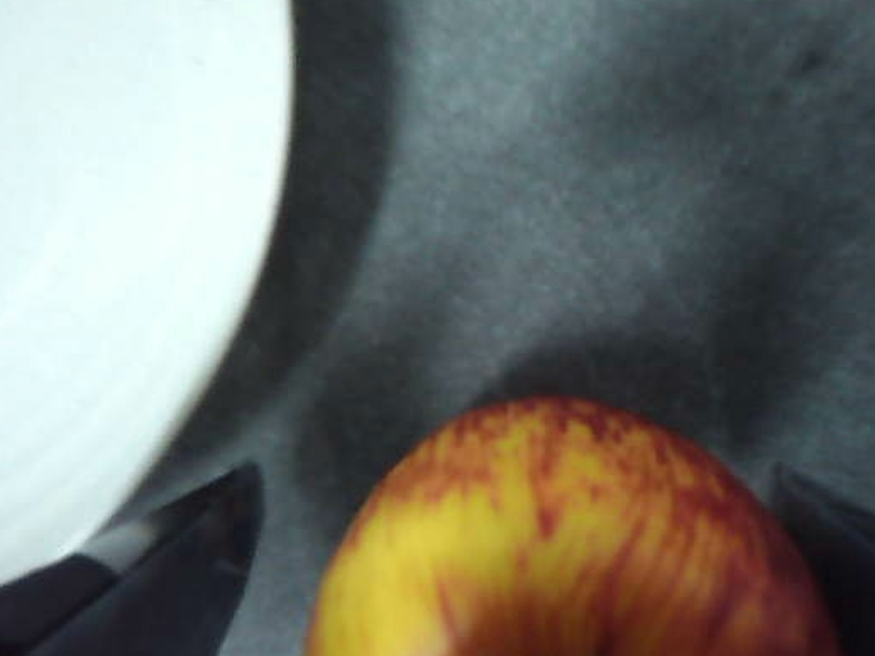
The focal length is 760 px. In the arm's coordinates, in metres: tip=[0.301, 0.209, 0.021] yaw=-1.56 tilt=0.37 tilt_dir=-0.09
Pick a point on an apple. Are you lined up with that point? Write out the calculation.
Apple: at (559, 541)
Where the gripper would land: (517, 484)
Offset right in the image ~ 0.001 m
Offset up in the image ~ 0.005 m (measured in the arm's xy plane; from this camera angle, the point appears below the landing spot)
Image right, in the arm's axes = (cos(yaw), sin(yaw)) = (cos(-1.56), sin(-1.56)) = (0.011, -1.000)
Image up, in the arm's axes = (-sin(yaw), cos(yaw)) = (1.000, 0.011)
Move = offset right * image right + offset up * image up = 0.001 * (0.011, -1.000) + 0.005 * (1.000, 0.011) = (0.005, -0.001) m
Target = tip + move = (0.301, 0.209) + (0.005, -0.001) = (0.306, 0.208) m
Length of the move = sqrt(0.005**2 + (-0.001)**2) = 0.005 m
Lined up (within 0.02 m)? 0.005 < 0.02, so yes
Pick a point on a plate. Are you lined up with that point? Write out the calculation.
Plate: at (129, 60)
Where the gripper would land: (517, 484)
Offset right in the image ~ -0.066 m
Offset up in the image ~ 0.072 m
Image right, in the arm's axes = (cos(yaw), sin(yaw)) = (cos(-1.56), sin(-1.56)) = (0.011, -1.000)
Image up, in the arm's axes = (-sin(yaw), cos(yaw)) = (1.000, 0.011)
Move = offset right * image right + offset up * image up = -0.066 * (0.011, -1.000) + 0.072 * (1.000, 0.011) = (0.071, 0.067) m
Target = tip + move = (0.301, 0.209) + (0.071, 0.067) = (0.372, 0.276) m
Length of the move = sqrt(0.071**2 + 0.067**2) = 0.098 m
Lined up (within 0.02 m)? 0.098 >= 0.02, so no
